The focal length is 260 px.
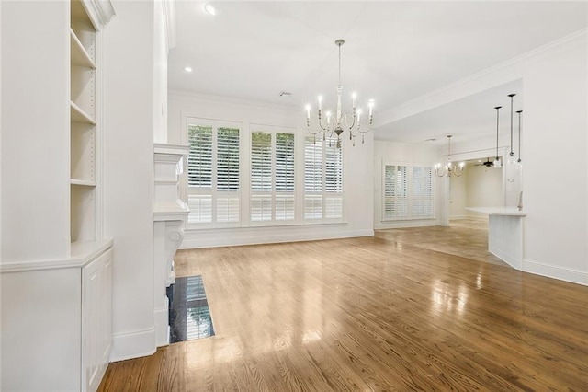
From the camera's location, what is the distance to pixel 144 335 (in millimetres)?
1726

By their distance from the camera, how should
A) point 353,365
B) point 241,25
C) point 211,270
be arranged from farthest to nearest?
point 211,270 > point 241,25 > point 353,365

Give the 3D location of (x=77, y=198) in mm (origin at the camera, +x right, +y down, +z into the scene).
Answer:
(-1377, 15, 1629)

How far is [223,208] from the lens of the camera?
213 inches

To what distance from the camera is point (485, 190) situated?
41.4ft

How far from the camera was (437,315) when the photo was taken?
232 centimetres

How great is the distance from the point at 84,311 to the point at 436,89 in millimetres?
5917

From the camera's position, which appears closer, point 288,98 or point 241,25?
point 241,25

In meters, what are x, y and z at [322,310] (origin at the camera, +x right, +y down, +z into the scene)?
(0.27, 1.09, 2.43)

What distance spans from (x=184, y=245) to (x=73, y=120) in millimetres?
3877

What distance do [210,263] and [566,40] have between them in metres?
5.78

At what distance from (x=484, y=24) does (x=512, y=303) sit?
3160 mm

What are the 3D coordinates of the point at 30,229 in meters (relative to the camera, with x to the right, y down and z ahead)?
(-1.20, 0.15, 1.17)

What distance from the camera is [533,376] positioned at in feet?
4.99

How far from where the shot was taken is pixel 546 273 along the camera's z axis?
3.48 metres

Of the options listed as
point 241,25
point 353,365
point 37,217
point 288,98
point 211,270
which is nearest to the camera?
point 37,217

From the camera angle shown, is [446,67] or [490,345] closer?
[490,345]

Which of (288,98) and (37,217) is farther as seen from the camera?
(288,98)

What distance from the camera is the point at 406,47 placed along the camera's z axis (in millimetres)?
3527

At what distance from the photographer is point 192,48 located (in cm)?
360

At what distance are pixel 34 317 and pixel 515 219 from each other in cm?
536

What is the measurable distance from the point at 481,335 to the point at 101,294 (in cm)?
265

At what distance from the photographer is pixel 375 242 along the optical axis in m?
5.98
